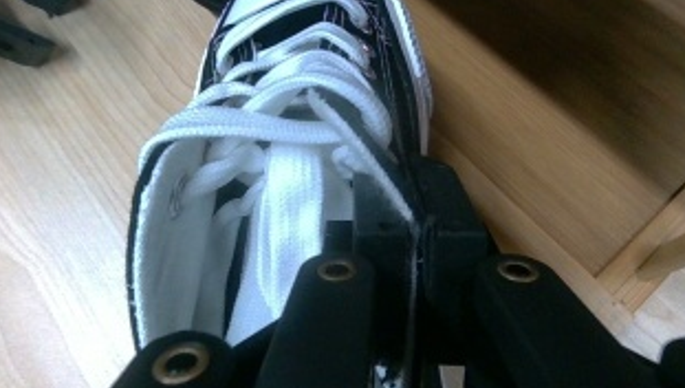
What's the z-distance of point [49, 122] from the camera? 0.267 m
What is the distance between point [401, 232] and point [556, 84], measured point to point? 0.209 m
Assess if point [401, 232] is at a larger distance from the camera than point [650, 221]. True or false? False
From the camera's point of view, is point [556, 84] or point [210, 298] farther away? Point [556, 84]
